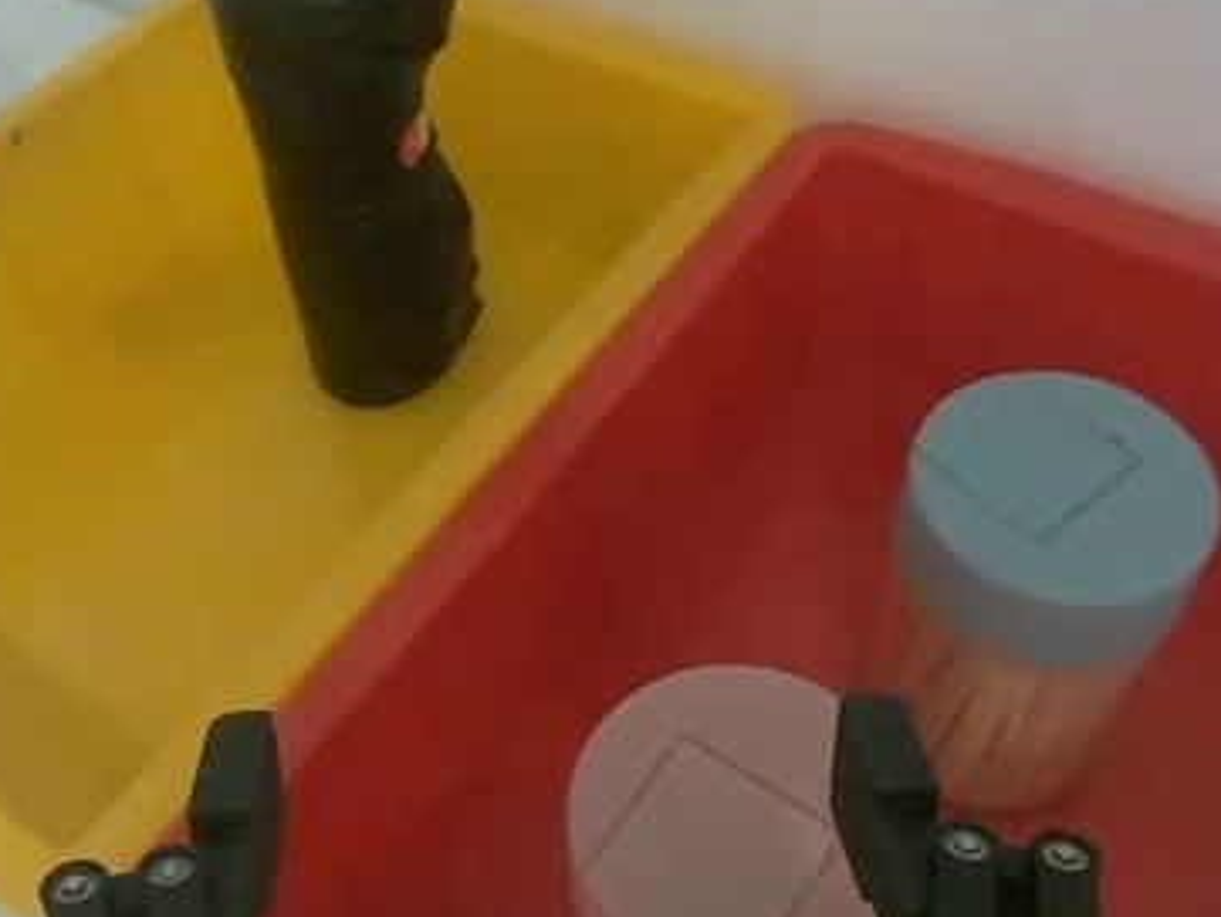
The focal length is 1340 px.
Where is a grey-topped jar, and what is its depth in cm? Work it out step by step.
Position in the image: (1060, 509)
Opposite edges: (901, 511), (1144, 658)
Span in pixels = sqrt((1144 - 901)^2 + (658 - 511)^2) = 284 px
Actual span: about 4.8 cm
Distance from the camera = focal length * actual span / span in pixels = 1340 * 4.8 / 284 = 22.6 cm
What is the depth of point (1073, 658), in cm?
22.5
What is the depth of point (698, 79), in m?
0.349
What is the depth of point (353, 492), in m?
0.351
